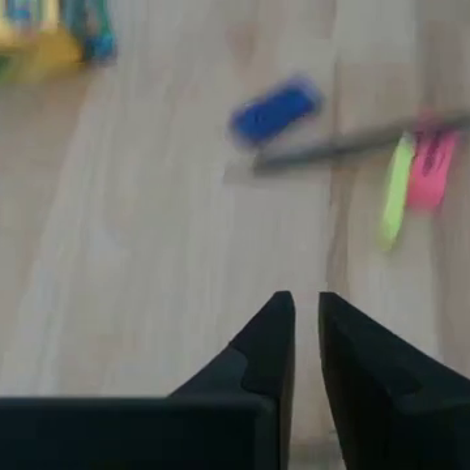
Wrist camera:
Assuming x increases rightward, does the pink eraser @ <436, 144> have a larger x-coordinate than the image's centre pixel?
yes

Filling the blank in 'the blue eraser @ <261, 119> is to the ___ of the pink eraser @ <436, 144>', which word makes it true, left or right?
left

